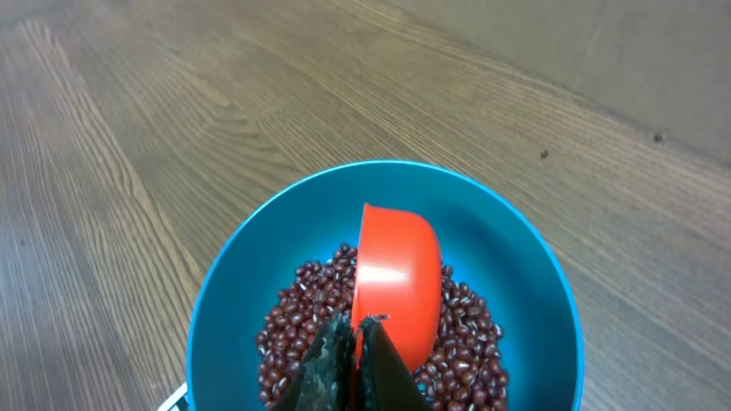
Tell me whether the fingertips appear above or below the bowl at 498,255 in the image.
Below
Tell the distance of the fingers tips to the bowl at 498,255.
Approx. 125 millimetres
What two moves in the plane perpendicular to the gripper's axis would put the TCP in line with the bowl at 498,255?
72 millimetres to the right, then 36 millimetres down
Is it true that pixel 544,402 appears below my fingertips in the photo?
Yes
